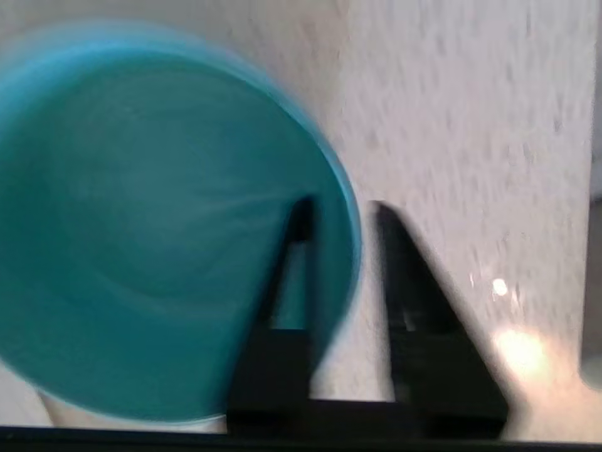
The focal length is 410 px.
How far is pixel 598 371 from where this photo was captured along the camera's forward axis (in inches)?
7.90

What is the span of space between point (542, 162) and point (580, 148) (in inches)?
0.67

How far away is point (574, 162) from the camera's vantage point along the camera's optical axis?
0.554ft

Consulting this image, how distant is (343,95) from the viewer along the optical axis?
15.8 centimetres

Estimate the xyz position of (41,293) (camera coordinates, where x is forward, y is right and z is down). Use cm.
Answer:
(15.1, -9.7, 2.5)

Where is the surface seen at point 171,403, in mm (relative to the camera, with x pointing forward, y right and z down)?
(147, -47, 65)

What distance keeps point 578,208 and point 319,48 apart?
0.432ft

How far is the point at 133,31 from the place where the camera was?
149 millimetres

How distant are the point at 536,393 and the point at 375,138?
155 mm

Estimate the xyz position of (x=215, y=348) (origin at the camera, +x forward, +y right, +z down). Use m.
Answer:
(0.165, -0.035, 0.050)

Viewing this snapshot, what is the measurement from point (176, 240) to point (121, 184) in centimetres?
3.0

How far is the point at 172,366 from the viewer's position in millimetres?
158

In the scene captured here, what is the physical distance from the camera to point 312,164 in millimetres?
152

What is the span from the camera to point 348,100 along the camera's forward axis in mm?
159

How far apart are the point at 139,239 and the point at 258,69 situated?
8.3cm

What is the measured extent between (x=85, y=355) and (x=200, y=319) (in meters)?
0.04

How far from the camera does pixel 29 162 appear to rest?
14.5 cm

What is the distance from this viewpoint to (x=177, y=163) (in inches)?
6.13

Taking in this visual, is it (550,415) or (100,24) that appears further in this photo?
(550,415)
